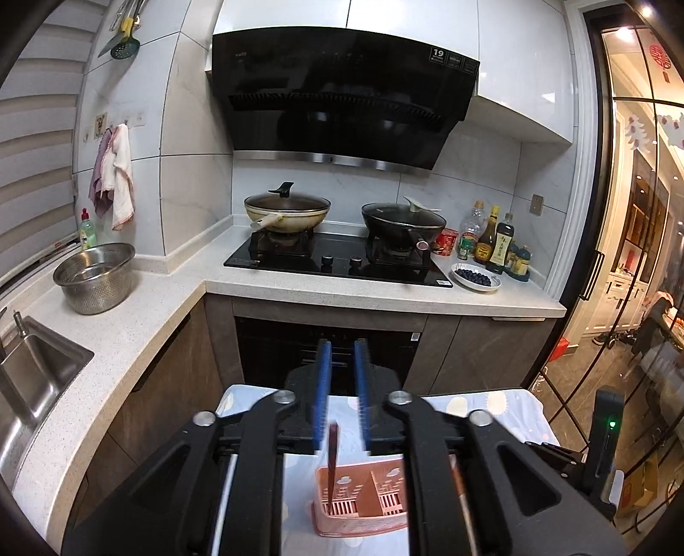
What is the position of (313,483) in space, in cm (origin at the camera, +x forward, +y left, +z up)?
(29.7, 4.3, -30.1)

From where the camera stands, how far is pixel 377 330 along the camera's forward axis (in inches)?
31.17

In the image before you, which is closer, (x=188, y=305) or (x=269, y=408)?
(x=269, y=408)

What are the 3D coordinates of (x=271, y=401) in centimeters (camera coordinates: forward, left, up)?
(7.2, 2.2, -3.8)

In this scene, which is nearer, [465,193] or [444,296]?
[444,296]

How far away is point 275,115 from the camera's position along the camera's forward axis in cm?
86.9

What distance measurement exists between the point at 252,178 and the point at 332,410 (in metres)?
1.08

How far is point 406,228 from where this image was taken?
819 mm

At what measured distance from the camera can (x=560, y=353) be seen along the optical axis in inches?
43.26

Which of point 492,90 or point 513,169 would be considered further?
point 513,169

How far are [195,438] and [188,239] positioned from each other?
92.2 centimetres

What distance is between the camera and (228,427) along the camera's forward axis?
6.5cm

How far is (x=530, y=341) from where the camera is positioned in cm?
84.2

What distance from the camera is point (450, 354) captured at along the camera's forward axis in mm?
844

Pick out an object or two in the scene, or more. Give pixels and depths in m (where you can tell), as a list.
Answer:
- pink utensil caddy (361,501): 0.246 m
- speckled counter (141,325): 0.459 m
- dark red chopstick (332,462)

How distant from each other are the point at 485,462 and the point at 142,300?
74.6 cm

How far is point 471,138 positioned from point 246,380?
4.851 ft

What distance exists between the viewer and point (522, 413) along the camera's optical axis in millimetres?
425
